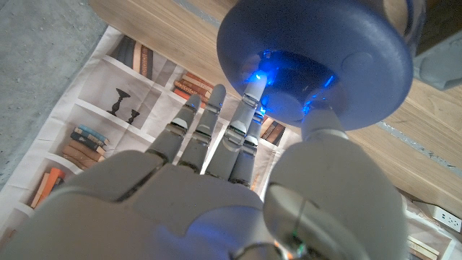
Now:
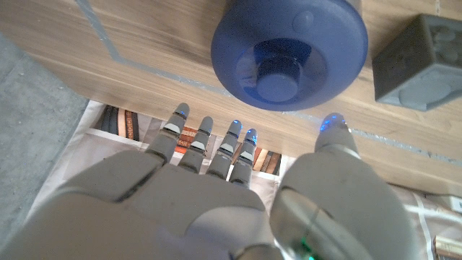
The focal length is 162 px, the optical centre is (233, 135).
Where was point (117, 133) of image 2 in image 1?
[131, 67]
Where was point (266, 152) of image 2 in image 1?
[271, 121]
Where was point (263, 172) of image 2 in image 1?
[263, 140]
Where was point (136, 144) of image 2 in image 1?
[149, 82]
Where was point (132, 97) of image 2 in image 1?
[151, 29]
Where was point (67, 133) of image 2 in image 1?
[84, 55]
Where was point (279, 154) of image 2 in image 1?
[283, 127]
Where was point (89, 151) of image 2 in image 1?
[103, 77]
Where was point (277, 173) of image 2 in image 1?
[277, 144]
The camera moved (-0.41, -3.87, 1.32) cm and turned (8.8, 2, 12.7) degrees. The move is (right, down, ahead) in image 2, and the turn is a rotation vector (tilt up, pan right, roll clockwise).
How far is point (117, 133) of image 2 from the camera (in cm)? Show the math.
Match in image 1: (131, 67)
Lens distortion: small, but non-square pixels can throw off triangulation
Estimated depth ≈ 51.9 cm
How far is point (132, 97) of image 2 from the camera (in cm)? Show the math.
Match in image 1: (151, 29)
Lens distortion: small, but non-square pixels can throw off triangulation
Estimated depth ≈ 42.5 cm
